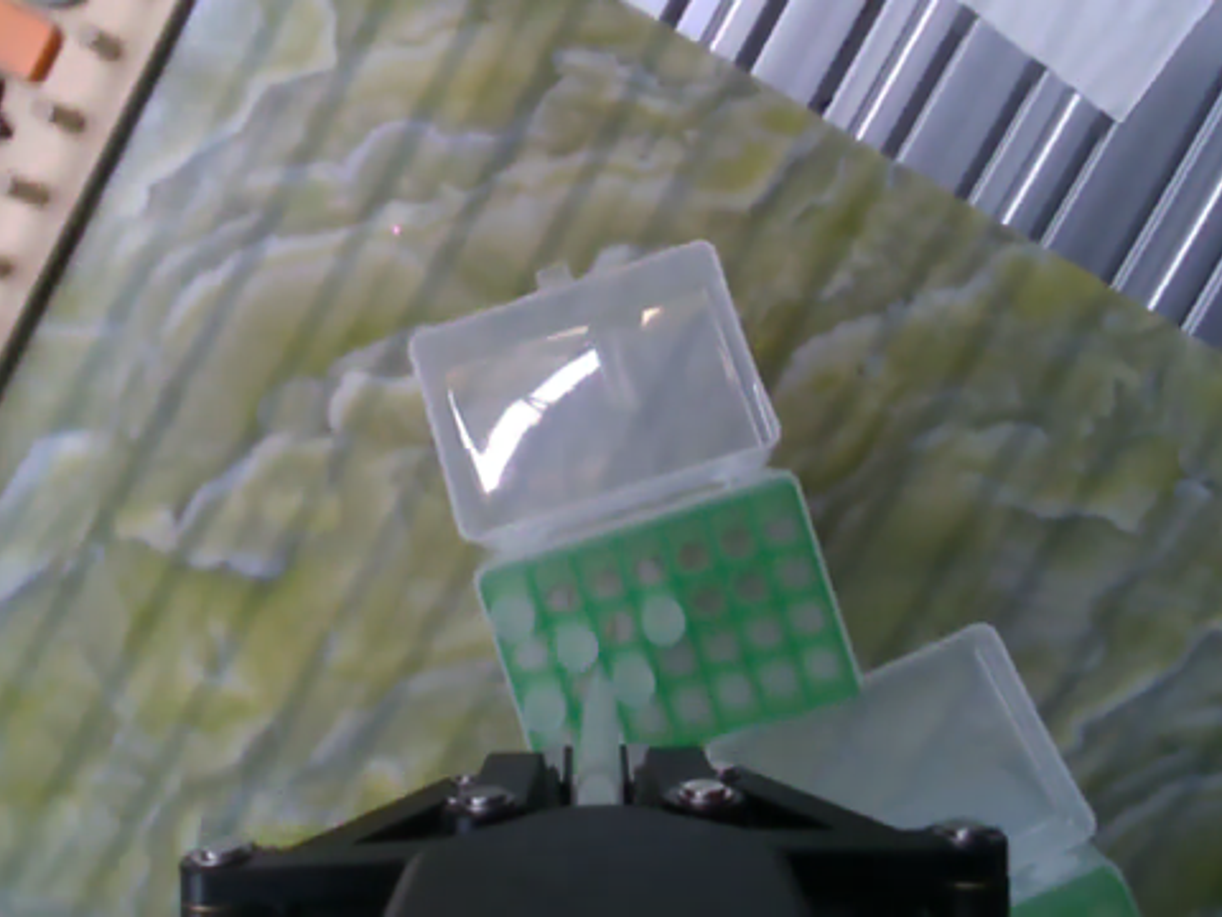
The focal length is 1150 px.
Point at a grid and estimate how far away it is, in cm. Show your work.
Pixel: (678, 607)
Edges: (510, 682), (825, 583)
Size in pixels = √((825 - 510)² + (682 - 583)²) = 330 px
Real size ≈ 11.9 cm
Depth = focal length · real size / size in pixels = 1150 · 11.9 / 330 = 41.5 cm
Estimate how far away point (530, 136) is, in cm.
53.5
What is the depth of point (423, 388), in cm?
53.7
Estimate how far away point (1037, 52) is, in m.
0.54
